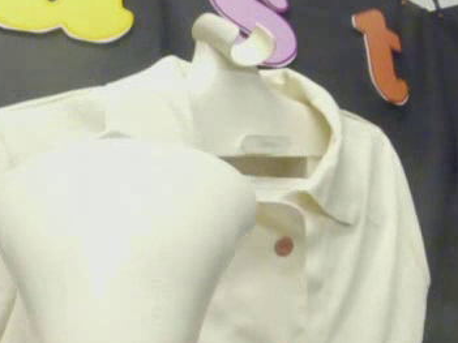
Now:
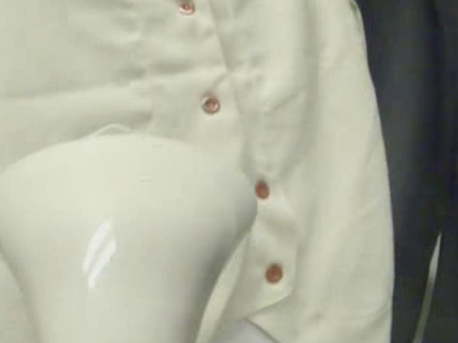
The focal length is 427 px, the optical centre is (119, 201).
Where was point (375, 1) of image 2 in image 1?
[405, 152]
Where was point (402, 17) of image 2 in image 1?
[426, 168]
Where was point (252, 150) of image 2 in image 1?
out of view
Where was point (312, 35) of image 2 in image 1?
out of view
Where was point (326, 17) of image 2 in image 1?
[407, 314]
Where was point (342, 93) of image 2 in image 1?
out of view
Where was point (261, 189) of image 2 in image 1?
out of view
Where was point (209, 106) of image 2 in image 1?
out of view
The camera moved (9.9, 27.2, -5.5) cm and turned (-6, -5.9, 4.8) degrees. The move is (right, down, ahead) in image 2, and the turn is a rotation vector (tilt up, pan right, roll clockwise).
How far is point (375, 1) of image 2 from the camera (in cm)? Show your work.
Match in image 1: (405, 152)
Lens distortion: too large to triangulate
Depth by eye ≈ 74.6 cm
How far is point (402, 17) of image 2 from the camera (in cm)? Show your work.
Match in image 1: (426, 168)
Lens distortion: too large to triangulate
Depth by eye ≈ 75.7 cm
